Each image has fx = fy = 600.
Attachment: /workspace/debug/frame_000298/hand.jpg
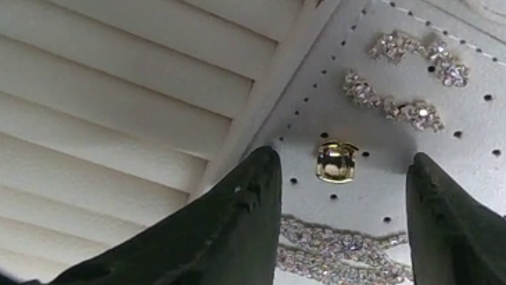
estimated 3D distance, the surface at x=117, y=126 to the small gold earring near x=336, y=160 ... 2.1 in.
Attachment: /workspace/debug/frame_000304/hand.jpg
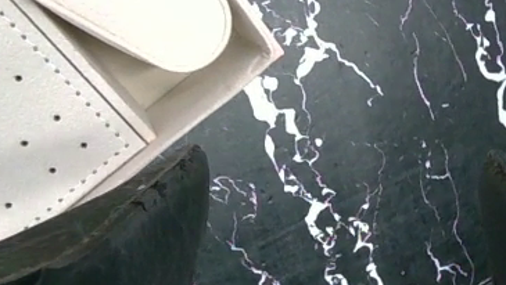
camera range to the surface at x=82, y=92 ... 7.8 in.
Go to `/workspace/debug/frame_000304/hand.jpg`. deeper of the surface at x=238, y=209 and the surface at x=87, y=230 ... The surface at x=238, y=209.
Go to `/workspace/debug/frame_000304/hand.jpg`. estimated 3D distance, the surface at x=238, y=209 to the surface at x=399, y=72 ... 4.4 in.
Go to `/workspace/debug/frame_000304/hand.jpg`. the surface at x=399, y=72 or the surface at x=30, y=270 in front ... The surface at x=30, y=270.
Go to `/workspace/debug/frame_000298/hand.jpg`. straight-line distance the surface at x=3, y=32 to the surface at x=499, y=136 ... 4.6 in.
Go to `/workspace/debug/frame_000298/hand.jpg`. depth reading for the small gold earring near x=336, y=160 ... 5.7 in.
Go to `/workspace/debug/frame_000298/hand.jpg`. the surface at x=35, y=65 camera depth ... 5.7 in.
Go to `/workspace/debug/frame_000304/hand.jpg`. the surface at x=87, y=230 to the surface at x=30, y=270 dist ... 0.7 in.
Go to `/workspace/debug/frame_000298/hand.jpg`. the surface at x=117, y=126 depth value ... 6.1 in.
